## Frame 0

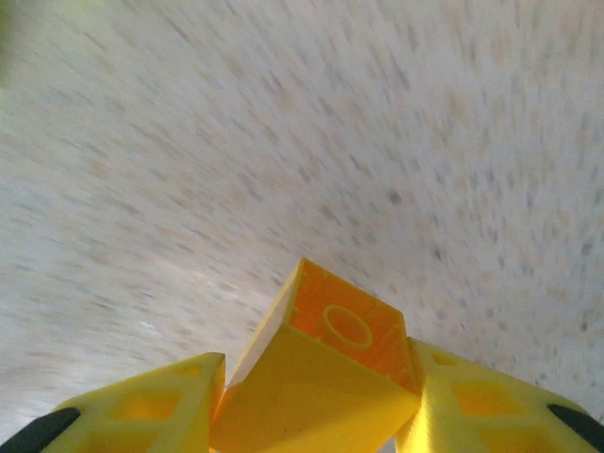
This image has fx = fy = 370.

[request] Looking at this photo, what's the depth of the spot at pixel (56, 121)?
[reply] roughly 137 millimeters
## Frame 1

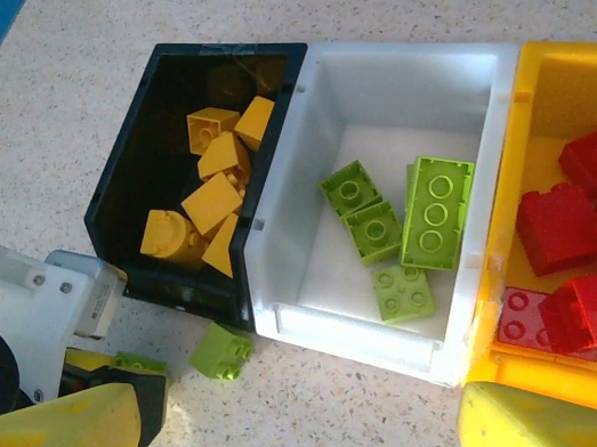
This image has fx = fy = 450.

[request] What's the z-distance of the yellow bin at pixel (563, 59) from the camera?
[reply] roughly 229 millimeters
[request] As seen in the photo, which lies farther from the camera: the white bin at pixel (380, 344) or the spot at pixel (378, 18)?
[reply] the spot at pixel (378, 18)
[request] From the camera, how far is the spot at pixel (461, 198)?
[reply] roughly 256 millimeters
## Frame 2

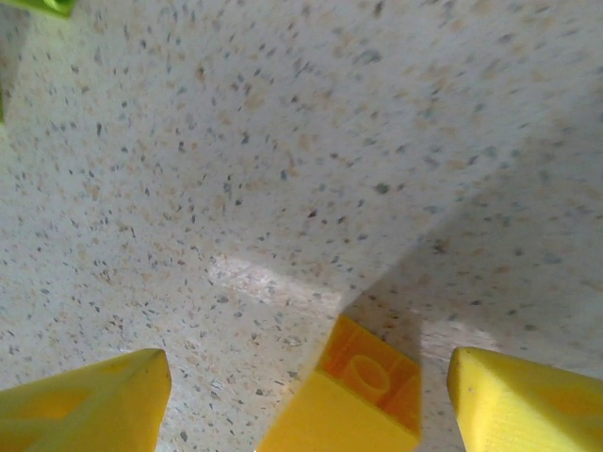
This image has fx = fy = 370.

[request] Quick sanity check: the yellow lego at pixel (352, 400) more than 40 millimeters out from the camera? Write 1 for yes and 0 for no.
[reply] 1
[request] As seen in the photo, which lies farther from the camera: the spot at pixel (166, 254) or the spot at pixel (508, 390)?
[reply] the spot at pixel (166, 254)
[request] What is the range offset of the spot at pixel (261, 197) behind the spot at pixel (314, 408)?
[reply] roughly 25 millimeters
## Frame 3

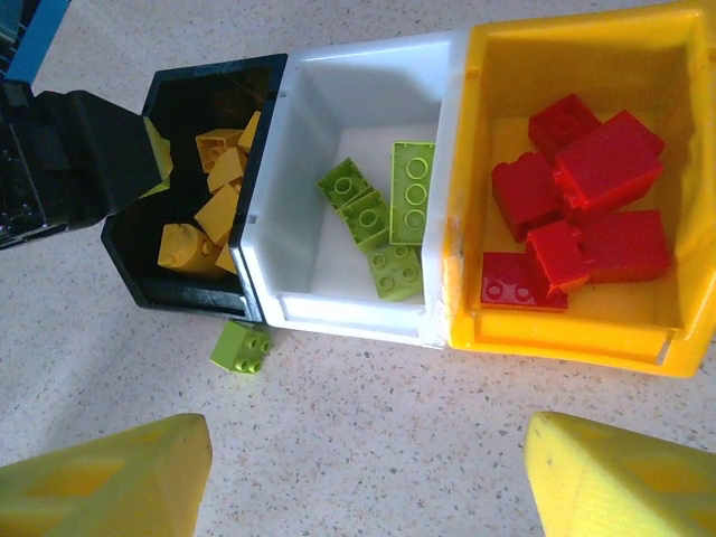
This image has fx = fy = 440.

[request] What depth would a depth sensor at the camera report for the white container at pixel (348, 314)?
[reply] roughly 267 millimeters
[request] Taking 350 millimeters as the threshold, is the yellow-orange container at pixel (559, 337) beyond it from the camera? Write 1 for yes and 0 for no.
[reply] 0
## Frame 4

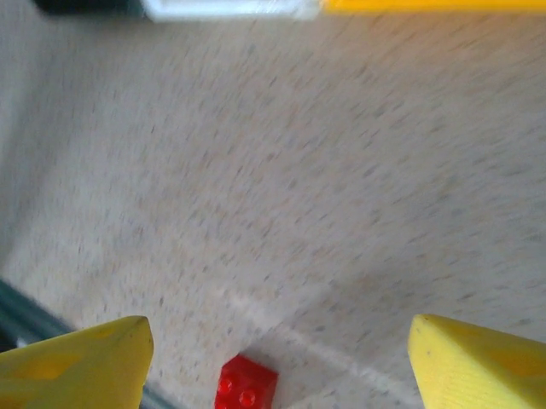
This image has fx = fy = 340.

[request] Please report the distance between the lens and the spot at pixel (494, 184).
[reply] roughly 164 millimeters
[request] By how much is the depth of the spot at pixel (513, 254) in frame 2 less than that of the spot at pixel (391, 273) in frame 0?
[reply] 27 millimeters
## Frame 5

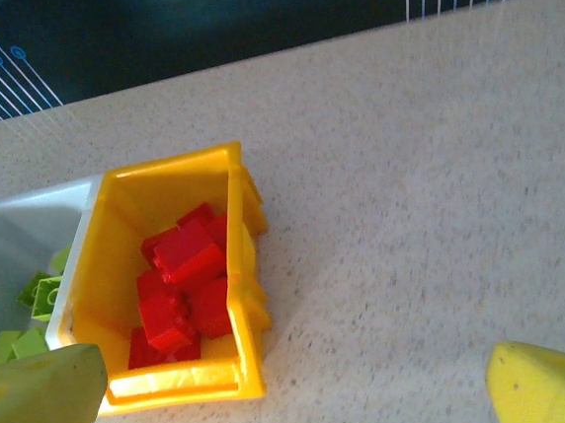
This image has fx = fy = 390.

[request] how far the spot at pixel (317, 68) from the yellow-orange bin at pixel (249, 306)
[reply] roughly 333 millimeters
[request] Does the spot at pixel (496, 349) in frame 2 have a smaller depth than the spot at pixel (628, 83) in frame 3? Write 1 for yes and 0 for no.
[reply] 1
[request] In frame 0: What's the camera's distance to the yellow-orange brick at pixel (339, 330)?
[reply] roughly 88 millimeters
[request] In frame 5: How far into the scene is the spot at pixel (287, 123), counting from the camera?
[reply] roughly 423 millimeters
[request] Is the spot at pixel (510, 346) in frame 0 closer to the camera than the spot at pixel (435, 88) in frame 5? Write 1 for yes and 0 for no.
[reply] 1
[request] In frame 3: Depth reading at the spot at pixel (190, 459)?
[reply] roughly 84 millimeters
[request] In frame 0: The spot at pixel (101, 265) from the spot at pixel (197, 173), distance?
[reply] roughly 58 millimeters
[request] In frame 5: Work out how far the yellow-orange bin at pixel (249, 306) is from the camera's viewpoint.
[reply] roughly 238 millimeters
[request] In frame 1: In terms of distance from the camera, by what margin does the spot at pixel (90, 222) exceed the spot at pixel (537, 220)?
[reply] roughly 43 millimeters
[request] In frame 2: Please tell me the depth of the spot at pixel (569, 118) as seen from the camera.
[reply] roughly 91 millimeters
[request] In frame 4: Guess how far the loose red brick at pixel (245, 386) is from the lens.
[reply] roughly 201 millimeters
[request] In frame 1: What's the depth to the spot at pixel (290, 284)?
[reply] roughly 290 millimeters
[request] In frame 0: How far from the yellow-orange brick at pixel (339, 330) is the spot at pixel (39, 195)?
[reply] roughly 133 millimeters
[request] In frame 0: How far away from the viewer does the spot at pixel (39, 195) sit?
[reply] roughly 145 millimeters
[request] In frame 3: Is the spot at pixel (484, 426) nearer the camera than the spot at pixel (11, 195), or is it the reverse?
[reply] the spot at pixel (11, 195)
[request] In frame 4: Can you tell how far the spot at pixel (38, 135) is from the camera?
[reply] roughly 319 millimeters
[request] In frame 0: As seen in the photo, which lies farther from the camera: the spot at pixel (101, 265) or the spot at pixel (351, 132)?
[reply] the spot at pixel (101, 265)
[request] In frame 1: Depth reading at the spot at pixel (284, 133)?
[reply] roughly 265 millimeters
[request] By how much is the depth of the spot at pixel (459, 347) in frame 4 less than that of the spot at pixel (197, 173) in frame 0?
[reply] 63 millimeters
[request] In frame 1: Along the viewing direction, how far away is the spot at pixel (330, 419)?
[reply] roughly 275 millimeters
